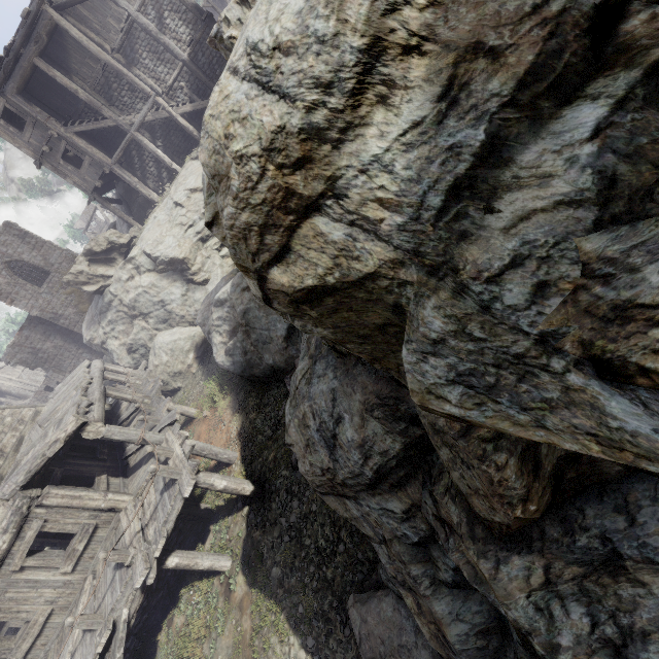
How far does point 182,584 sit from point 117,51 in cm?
2629

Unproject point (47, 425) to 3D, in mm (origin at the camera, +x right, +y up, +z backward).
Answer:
(-9442, -3228, -11047)

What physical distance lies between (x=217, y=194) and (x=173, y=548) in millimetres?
12801

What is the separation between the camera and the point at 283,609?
766 centimetres

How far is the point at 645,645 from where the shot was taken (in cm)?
195

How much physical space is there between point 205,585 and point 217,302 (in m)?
9.05

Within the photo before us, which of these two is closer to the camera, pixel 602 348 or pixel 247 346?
pixel 602 348

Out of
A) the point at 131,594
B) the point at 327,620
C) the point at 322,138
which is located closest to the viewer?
the point at 322,138

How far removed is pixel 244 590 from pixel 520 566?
8909 millimetres

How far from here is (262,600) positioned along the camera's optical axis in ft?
26.6

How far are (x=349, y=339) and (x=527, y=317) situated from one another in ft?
4.10

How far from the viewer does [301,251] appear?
1.70 meters

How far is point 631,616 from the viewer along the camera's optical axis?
2.02 m

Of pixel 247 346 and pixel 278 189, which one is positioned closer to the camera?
pixel 278 189

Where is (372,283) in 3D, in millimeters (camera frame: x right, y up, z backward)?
(197, 211, -1516)

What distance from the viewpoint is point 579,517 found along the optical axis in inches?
94.3

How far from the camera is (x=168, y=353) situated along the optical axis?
17.7 meters

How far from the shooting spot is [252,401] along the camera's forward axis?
41.3ft

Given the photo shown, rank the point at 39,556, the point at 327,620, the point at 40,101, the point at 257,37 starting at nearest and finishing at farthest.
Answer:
the point at 257,37 → the point at 327,620 → the point at 39,556 → the point at 40,101

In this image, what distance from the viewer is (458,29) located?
1102 millimetres

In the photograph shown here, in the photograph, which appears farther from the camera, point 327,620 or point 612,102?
point 327,620

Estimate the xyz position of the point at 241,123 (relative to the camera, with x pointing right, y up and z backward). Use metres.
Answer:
(-0.42, 0.97, -1.55)

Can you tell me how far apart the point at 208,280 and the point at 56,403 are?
8.52 meters
